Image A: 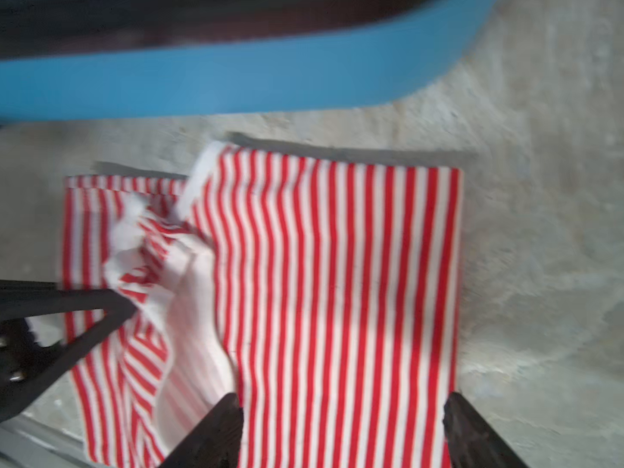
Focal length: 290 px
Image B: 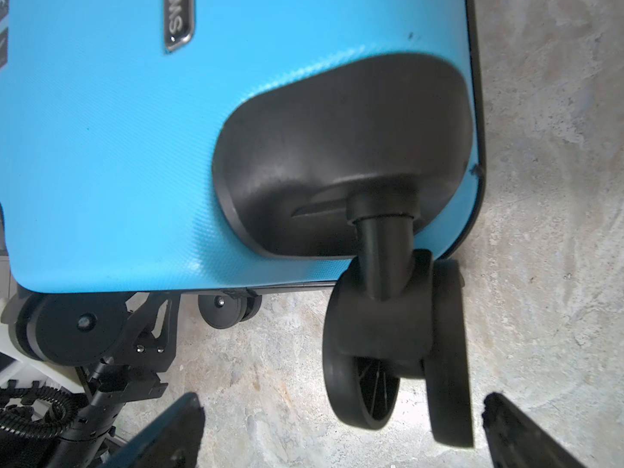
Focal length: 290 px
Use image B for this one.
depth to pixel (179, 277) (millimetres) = 111
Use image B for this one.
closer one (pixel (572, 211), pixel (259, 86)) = pixel (259, 86)
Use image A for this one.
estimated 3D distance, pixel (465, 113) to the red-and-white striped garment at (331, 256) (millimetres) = 95
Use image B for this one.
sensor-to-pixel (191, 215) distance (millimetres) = 104
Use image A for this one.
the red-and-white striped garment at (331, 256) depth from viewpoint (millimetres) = 159
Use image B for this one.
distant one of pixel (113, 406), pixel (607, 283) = pixel (113, 406)
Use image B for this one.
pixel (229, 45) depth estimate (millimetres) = 97
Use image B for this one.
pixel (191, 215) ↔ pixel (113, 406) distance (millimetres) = 247
